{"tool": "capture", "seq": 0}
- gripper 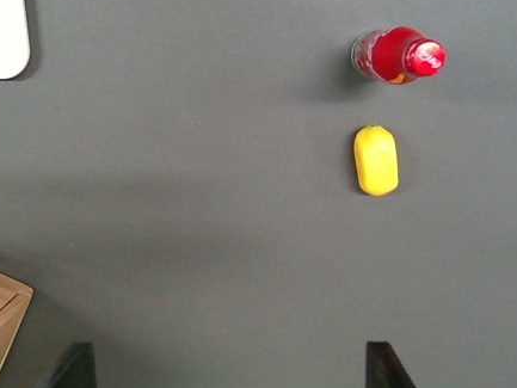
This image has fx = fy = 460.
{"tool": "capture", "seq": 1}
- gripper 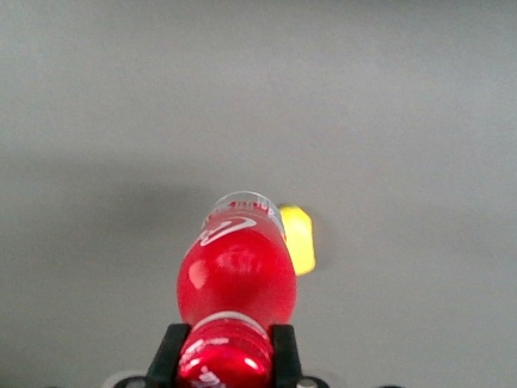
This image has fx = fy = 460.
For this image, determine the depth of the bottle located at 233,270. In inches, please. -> 6.6in
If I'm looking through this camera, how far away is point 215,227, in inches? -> 7.9in
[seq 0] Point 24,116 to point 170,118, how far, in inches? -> 6.7in
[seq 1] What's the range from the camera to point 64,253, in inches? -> 21.5in
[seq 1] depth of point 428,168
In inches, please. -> 20.8in
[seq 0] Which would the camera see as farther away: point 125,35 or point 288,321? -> point 288,321
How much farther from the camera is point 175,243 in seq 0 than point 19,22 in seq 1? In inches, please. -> 4.0in
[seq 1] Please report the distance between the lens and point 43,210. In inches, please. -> 20.9in
